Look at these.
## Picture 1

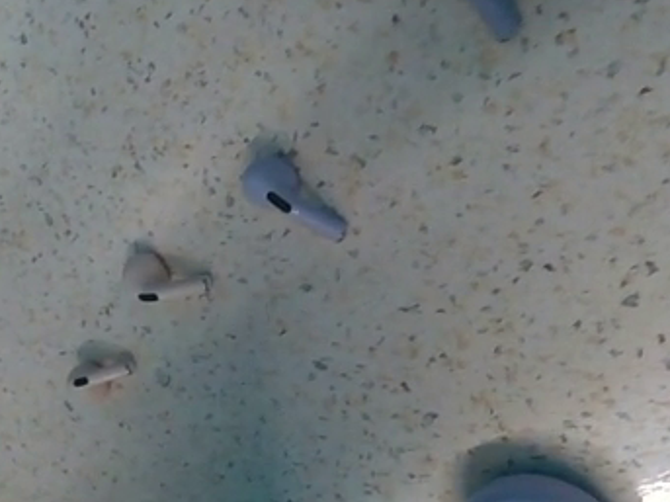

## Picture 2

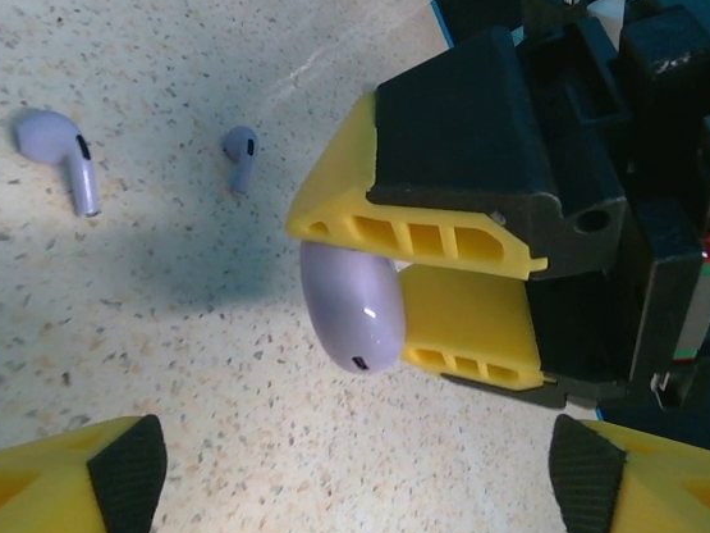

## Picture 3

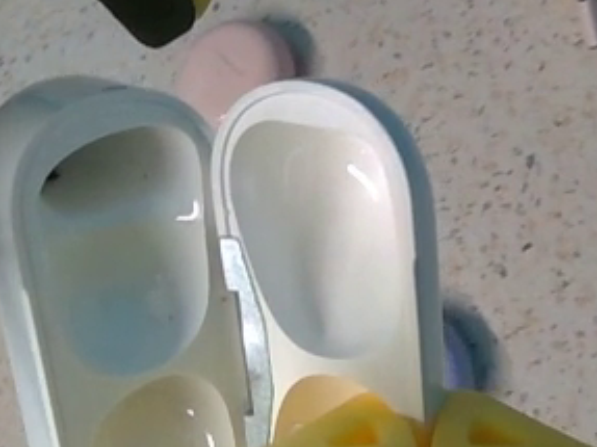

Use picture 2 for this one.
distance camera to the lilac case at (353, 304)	12.4 cm
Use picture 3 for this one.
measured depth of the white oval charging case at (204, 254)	9.3 cm
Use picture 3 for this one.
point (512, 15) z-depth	28.3 cm
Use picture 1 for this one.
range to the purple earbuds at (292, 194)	21.3 cm
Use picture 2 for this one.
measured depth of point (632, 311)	11.0 cm
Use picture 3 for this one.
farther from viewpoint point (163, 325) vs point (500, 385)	Point (500, 385)
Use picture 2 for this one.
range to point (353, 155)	10.9 cm
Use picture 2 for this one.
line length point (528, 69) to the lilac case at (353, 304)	7.0 cm
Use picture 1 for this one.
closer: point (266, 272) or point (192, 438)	Point (266, 272)
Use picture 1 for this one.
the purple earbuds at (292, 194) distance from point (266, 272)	3.5 cm
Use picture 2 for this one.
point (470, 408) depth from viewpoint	32.0 cm
